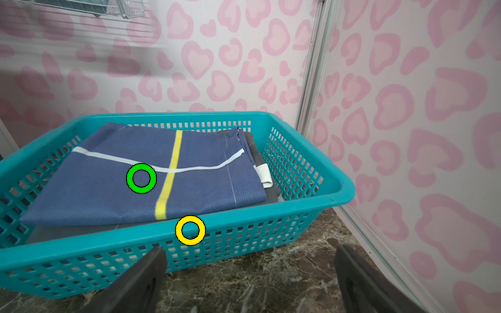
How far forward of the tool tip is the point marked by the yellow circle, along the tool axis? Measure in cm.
I'd say 3.2 centimetres.
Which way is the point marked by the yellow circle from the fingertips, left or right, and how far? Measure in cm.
4.5 centimetres to the left.
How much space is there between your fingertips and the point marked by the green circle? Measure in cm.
16.2 centimetres.
